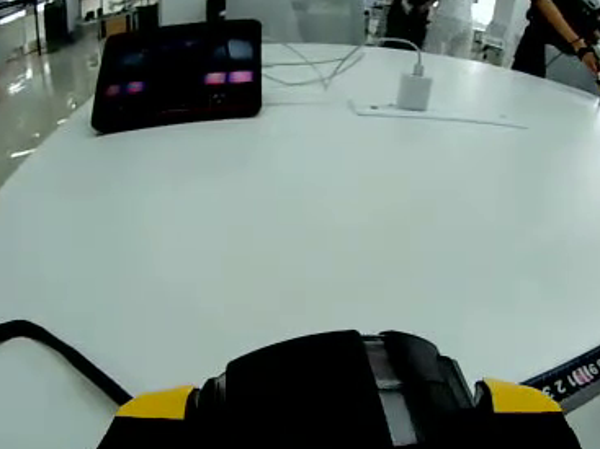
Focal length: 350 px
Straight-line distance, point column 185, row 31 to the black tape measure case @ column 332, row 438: 490 mm.
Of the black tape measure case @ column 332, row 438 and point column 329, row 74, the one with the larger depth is point column 329, row 74.
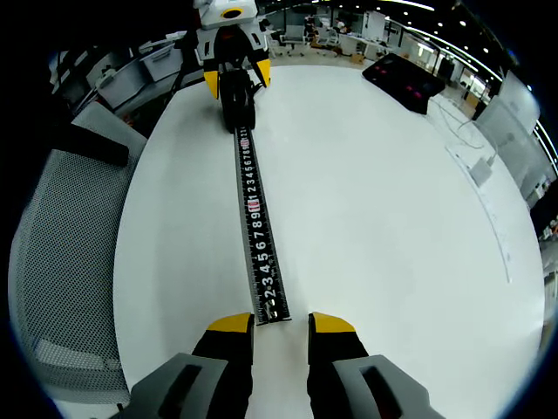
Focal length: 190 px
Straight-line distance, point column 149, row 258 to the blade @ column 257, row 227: 126 mm.
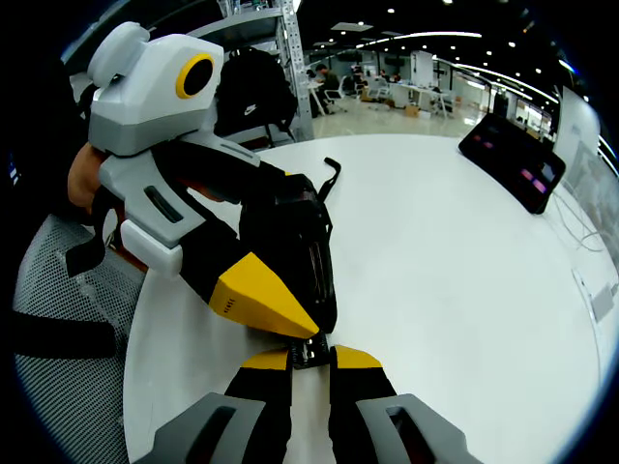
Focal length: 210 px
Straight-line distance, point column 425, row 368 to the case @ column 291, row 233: 126 mm.
